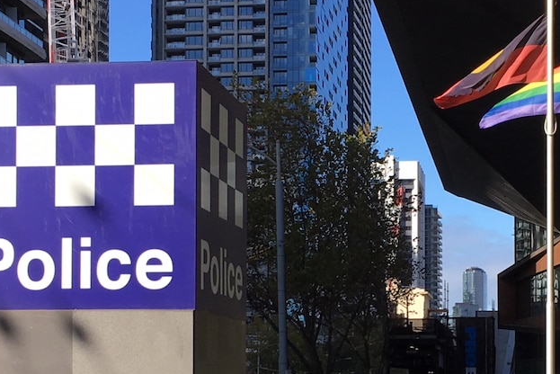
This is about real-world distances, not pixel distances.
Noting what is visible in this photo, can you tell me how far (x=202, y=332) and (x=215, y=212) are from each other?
1003 millimetres

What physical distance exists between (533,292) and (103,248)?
41.0 meters

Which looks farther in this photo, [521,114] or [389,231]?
[389,231]

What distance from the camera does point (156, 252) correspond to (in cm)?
824

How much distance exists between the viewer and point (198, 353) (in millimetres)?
8269

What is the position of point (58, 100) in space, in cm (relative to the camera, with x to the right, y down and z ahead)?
(-175, -69, 854)

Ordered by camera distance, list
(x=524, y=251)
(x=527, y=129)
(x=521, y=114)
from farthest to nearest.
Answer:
(x=524, y=251) → (x=527, y=129) → (x=521, y=114)

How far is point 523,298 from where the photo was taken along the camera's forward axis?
49.9 metres

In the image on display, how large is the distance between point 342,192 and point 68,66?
27.4 meters

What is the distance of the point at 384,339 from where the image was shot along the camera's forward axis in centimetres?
4317

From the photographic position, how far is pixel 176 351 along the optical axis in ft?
26.9

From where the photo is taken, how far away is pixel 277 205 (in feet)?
89.6

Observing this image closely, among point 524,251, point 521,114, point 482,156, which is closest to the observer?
point 521,114

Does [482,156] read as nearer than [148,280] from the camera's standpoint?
No

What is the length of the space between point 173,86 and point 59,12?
242 ft

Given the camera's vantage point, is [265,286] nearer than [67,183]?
No

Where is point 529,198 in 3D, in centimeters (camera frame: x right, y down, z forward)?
(873, 39, 3711)

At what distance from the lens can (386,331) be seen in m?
42.0

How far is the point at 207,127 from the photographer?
28.3ft

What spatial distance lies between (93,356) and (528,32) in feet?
27.7

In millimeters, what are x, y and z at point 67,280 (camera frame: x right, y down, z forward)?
(-1646, 723, 8373)

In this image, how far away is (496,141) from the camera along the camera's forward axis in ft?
99.1

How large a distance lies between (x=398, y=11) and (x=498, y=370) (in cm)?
4504
